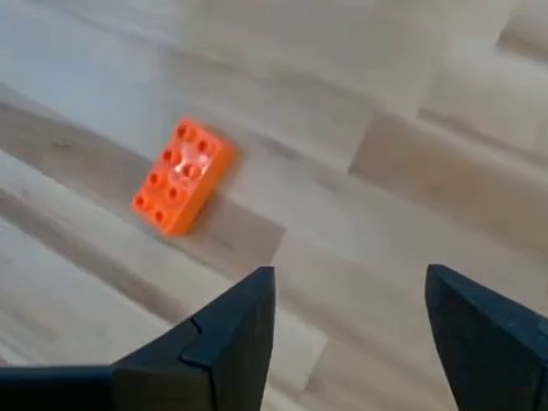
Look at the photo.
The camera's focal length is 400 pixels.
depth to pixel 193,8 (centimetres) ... 27.0
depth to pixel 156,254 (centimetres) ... 26.7
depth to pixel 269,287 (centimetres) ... 9.4
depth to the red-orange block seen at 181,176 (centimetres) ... 23.8
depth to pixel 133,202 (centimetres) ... 24.9
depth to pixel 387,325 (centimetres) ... 21.5
